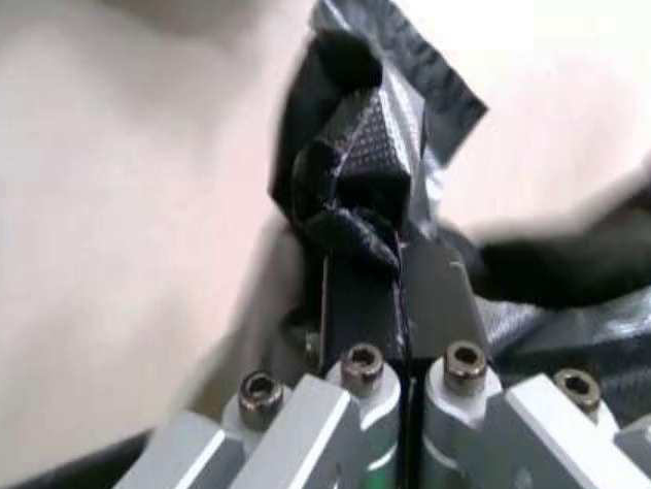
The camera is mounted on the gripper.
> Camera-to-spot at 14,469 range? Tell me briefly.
Roughly 0.430 m from the viewpoint.
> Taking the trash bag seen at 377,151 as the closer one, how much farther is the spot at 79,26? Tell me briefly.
0.217 m more distance.
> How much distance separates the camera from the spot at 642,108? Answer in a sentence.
The camera is 0.979 m from the spot at 642,108.
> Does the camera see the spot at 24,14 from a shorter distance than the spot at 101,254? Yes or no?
yes
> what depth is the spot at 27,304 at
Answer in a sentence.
It's about 0.392 m away.
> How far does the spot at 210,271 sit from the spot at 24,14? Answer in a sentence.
They're about 0.223 m apart.
